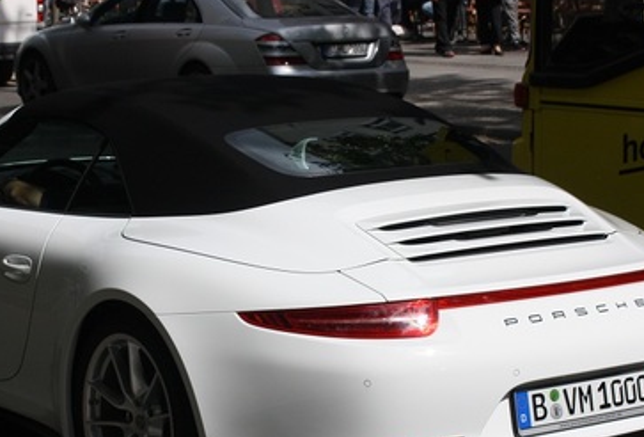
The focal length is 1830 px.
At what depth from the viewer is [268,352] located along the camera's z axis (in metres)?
5.13

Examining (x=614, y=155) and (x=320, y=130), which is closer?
(x=320, y=130)

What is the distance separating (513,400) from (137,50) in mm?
14671

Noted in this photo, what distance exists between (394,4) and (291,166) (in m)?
21.4

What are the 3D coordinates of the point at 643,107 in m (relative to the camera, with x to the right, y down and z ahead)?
(1.47, -0.51, 8.41)

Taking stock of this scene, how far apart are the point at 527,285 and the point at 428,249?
0.32m

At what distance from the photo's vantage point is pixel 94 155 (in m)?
6.20

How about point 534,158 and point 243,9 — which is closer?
point 534,158

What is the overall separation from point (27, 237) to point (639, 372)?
2093mm

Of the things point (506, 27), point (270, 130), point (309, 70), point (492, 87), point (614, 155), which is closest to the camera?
point (270, 130)

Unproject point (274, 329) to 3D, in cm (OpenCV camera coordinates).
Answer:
(-14, 31, 516)

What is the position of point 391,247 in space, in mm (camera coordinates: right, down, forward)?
(204, 86, 5400)

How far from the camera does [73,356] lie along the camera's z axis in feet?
19.1

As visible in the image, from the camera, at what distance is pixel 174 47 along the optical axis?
19.0 meters

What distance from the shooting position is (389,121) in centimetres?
642

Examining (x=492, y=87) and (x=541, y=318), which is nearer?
(x=541, y=318)

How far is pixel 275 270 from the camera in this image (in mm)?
5301

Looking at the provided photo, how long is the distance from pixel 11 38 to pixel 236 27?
720 centimetres

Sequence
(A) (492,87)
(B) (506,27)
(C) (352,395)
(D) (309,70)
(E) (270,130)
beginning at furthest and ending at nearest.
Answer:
1. (B) (506,27)
2. (A) (492,87)
3. (D) (309,70)
4. (E) (270,130)
5. (C) (352,395)

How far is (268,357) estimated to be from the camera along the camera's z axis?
5.13m

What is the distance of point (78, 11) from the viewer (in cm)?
3158

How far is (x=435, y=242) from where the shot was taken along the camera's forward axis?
18.0 ft

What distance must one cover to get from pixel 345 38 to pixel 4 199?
1213 centimetres
